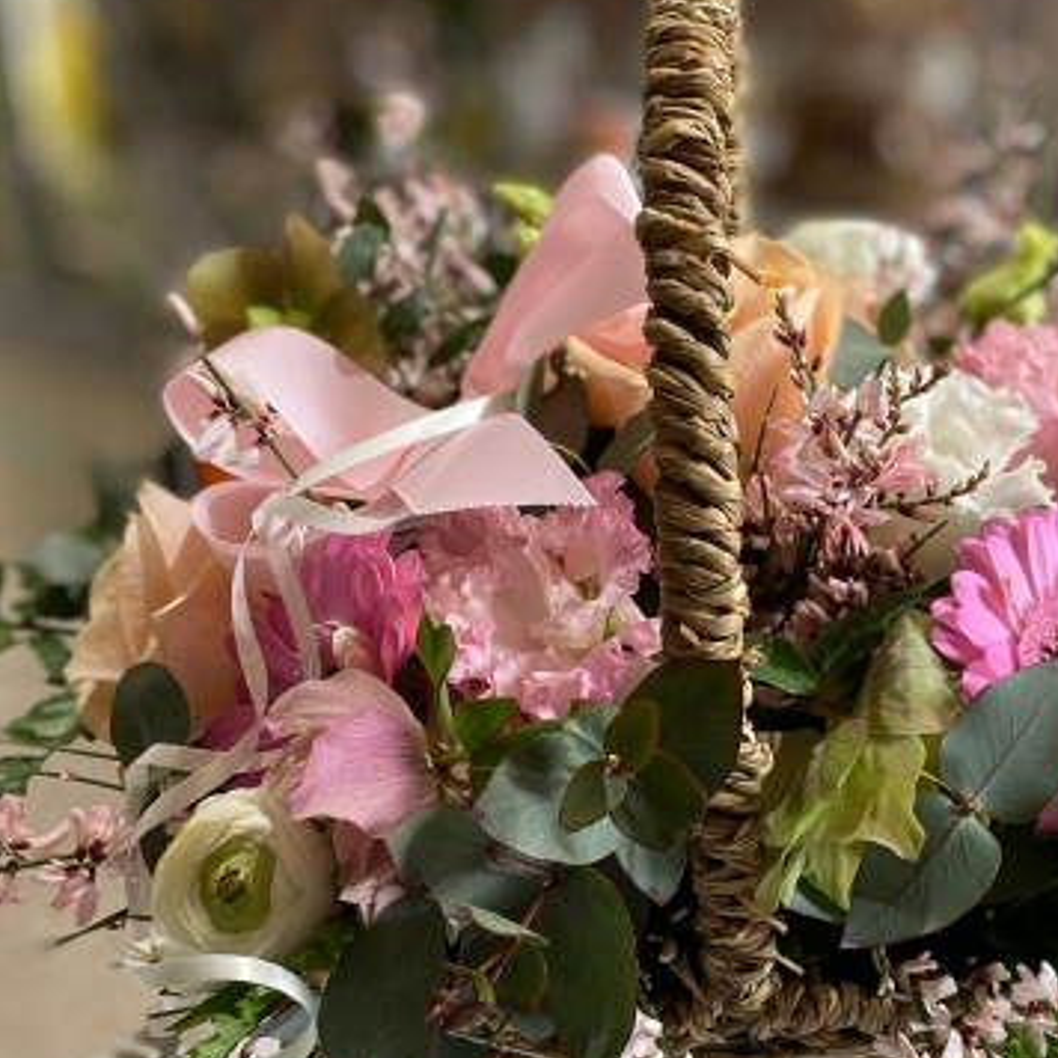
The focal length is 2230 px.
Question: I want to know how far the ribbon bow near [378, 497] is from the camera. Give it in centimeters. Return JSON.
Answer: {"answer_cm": 51.1}

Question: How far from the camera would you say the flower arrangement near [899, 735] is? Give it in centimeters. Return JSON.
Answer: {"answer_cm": 48.3}

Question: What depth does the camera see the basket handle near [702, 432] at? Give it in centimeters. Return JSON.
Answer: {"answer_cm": 44.7}

